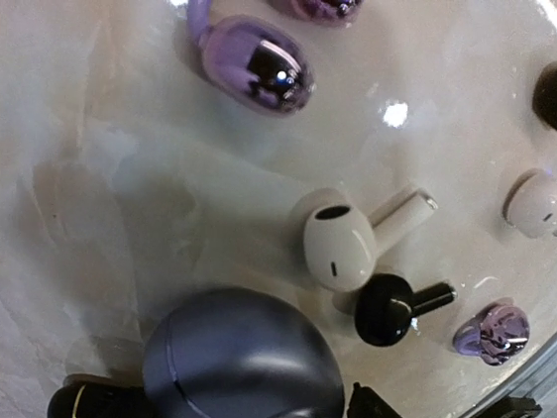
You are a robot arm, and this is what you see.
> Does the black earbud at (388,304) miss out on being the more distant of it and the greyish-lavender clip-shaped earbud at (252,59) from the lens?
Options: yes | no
no
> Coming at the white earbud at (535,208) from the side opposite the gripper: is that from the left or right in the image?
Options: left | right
right
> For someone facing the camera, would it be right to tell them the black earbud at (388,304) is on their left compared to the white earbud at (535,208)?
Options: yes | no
no
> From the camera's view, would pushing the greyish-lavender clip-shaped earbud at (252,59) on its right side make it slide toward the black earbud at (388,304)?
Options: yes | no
no
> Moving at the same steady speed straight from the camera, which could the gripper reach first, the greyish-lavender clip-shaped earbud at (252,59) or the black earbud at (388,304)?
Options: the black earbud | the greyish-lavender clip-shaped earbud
the greyish-lavender clip-shaped earbud
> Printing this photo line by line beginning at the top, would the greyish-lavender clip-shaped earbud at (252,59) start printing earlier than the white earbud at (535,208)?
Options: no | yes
yes
